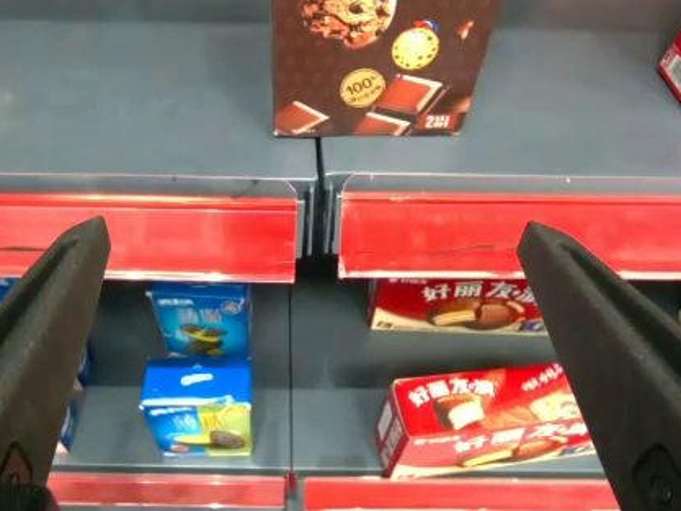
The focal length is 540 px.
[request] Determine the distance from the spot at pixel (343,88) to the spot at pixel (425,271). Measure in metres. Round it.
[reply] Around 0.09 metres.
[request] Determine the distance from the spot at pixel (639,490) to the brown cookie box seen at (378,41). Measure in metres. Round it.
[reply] Around 0.18 metres.
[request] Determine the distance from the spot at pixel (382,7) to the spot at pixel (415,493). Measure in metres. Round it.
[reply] Around 0.49 metres.
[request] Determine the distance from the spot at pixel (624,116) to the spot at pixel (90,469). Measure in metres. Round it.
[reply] Around 0.53 metres.
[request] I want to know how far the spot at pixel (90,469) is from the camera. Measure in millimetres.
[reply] Around 510 millimetres.
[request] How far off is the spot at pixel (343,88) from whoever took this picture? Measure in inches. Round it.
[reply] Around 9 inches.
